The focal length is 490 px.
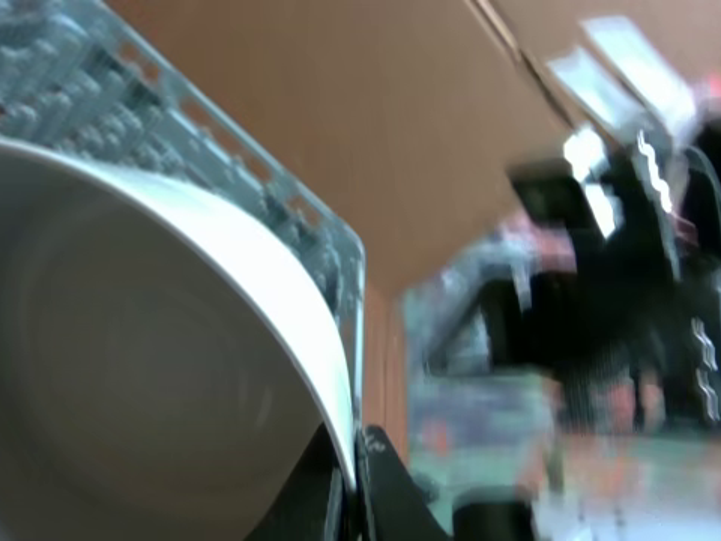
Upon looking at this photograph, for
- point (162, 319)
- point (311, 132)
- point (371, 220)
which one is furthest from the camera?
point (371, 220)

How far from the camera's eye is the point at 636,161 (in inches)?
8.84

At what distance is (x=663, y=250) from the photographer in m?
0.233

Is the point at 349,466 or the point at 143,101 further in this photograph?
the point at 143,101

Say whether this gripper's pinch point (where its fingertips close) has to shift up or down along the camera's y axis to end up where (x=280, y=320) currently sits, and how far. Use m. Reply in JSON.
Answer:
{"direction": "up", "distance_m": 0.026}

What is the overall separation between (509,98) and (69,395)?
2.520ft

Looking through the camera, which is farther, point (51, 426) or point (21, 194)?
point (51, 426)

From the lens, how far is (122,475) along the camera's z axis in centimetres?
13.3

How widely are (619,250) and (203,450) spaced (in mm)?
214

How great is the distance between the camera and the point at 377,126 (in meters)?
0.791

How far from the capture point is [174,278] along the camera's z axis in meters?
0.119

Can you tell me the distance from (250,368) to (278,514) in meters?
0.065

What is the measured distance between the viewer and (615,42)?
0.753 metres

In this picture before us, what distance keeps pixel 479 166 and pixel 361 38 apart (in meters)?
0.276

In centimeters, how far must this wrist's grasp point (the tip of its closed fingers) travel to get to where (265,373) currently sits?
3.4

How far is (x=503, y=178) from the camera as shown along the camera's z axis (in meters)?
0.822

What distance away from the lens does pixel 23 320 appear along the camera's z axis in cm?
12.0

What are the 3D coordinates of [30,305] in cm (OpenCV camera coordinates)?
(-8.3, 0.9, 11.9)

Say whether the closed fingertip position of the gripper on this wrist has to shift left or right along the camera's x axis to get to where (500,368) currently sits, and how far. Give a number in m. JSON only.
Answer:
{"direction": "right", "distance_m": 0.082}

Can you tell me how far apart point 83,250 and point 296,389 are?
0.062m

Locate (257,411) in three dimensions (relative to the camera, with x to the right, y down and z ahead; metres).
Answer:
(-0.026, 0.036, 0.124)

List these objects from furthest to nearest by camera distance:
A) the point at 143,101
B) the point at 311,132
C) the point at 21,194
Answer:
the point at 311,132 → the point at 143,101 → the point at 21,194

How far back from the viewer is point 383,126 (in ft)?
2.593

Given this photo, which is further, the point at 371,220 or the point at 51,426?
the point at 371,220

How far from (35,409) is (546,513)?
0.404 m

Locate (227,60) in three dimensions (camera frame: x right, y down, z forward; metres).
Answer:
(-0.207, -0.326, 0.752)

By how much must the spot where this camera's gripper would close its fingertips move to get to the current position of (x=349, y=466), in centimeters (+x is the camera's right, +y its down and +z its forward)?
(0.1, -0.5, -2.4)
